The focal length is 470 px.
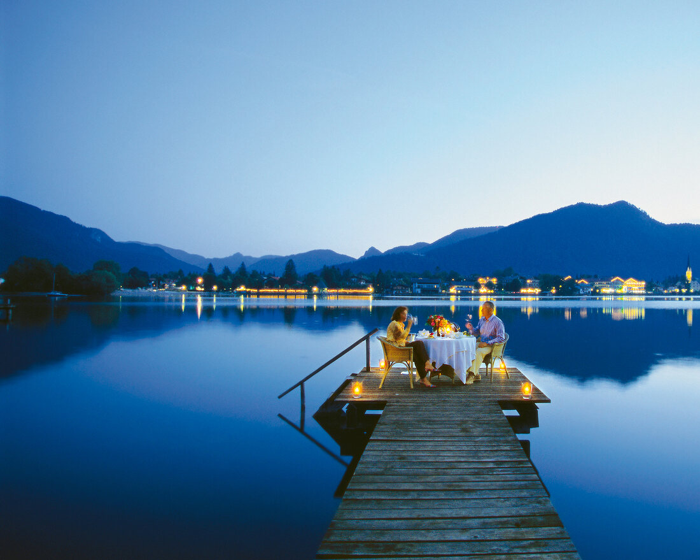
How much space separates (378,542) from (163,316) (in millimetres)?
55726

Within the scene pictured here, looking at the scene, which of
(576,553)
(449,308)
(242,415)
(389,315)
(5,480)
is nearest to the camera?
(576,553)

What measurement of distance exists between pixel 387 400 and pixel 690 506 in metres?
5.22

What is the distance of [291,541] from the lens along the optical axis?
21.1 ft

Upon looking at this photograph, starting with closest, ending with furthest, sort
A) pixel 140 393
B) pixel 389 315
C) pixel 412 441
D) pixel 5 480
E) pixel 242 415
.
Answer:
pixel 412 441 → pixel 5 480 → pixel 242 415 → pixel 140 393 → pixel 389 315

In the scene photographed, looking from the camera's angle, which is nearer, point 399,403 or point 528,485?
point 528,485

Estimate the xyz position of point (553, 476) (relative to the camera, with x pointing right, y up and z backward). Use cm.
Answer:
(391, -376, -898)

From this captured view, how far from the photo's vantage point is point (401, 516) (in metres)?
4.48

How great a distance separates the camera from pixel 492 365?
10.8 m

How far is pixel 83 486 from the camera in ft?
26.3

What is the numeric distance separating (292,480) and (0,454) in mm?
6454

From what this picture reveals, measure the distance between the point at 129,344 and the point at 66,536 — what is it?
25117 millimetres

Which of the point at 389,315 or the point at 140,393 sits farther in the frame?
the point at 389,315

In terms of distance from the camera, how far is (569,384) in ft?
58.1

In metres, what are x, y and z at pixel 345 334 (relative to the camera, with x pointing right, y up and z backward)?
(-0.32, -4.22, -36.50)

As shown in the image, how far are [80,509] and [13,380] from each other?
13431 millimetres

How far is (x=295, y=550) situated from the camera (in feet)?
20.3

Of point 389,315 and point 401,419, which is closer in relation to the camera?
point 401,419

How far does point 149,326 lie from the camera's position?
136ft

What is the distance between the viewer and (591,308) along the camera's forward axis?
79.5m

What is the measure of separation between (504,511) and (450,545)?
34.3 inches

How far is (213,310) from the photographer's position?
69375 mm

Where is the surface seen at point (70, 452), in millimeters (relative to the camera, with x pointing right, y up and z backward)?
(-5947, -3667, -9953)
